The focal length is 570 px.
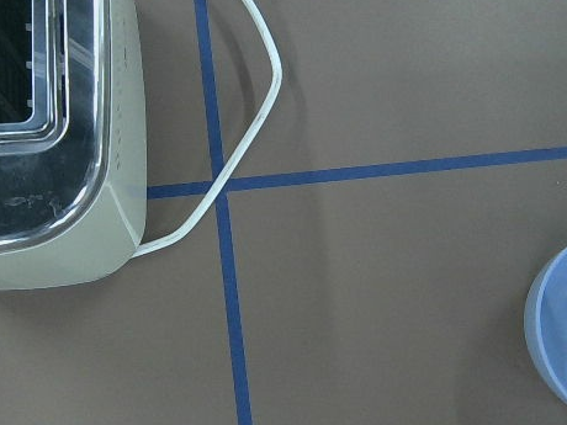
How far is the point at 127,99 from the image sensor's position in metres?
0.330

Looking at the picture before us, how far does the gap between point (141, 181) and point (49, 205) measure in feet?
0.444

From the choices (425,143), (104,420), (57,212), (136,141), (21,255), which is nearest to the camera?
(57,212)

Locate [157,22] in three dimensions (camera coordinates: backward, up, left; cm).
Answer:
(-46.6, 15.7, 10.5)

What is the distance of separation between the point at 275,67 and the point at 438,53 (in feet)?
0.480

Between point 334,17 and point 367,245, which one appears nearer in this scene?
point 367,245

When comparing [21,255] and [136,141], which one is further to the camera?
[136,141]

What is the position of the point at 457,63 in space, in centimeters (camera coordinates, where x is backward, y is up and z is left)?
(-48.6, 12.5, -14.6)

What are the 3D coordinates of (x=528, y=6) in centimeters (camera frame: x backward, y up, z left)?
(-50.4, 17.9, -21.2)

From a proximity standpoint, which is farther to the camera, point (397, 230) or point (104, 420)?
point (397, 230)

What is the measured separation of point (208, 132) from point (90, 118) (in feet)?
0.652

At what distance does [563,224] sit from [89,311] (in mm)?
375

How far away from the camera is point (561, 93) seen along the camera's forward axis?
49.1 cm

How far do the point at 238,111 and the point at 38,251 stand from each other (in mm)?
228

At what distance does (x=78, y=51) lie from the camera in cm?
26.2

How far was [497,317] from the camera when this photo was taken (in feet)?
1.467

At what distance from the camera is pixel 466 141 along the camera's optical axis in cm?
47.3

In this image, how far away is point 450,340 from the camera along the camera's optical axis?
1.440ft

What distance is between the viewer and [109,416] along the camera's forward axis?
0.401 metres

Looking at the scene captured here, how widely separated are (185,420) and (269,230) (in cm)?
15.0

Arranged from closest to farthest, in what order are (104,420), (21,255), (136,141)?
(21,255)
(136,141)
(104,420)

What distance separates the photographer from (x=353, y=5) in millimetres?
488

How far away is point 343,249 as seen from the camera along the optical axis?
0.444 meters
